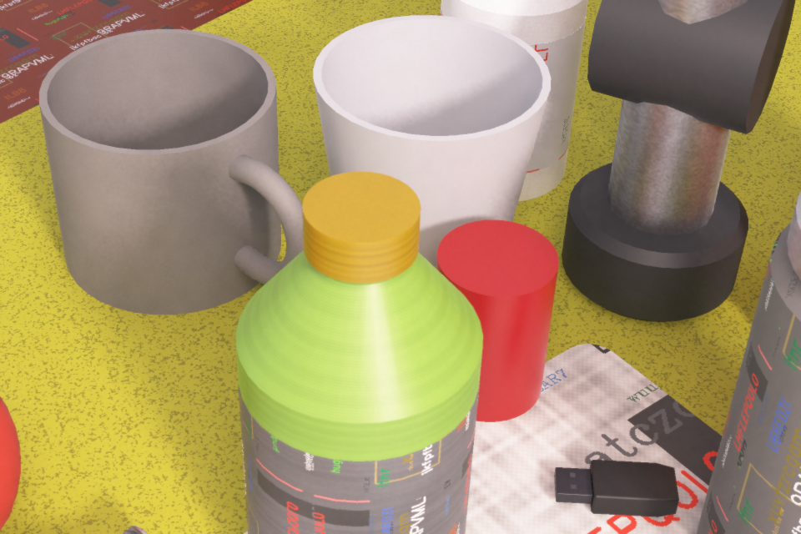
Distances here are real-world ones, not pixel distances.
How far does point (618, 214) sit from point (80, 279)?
214 millimetres

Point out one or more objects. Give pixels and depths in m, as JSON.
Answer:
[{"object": "cylinder", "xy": [505, 307], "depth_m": 0.445}, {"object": "cup", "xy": [435, 98], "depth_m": 0.535}]

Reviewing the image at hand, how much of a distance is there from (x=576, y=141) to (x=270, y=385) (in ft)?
1.031

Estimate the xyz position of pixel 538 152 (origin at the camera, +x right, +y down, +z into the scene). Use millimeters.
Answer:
(59, -49, 573)

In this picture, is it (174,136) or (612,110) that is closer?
(174,136)

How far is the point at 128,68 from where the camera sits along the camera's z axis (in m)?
0.546

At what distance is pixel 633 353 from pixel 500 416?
68mm

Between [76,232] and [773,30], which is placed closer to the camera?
[773,30]

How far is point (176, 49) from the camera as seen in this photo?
0.545 metres

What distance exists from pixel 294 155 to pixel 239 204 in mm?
108

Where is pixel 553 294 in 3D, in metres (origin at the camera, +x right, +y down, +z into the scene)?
(0.053, 0.010, 0.459)

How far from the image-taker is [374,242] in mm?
327

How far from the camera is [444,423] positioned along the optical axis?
0.353 meters

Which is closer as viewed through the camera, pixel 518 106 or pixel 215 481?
pixel 215 481

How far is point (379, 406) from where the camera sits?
1.117 ft

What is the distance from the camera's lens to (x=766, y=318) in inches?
14.19

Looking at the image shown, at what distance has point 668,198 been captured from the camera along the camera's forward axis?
0.503m

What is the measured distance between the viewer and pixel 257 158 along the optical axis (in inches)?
19.78
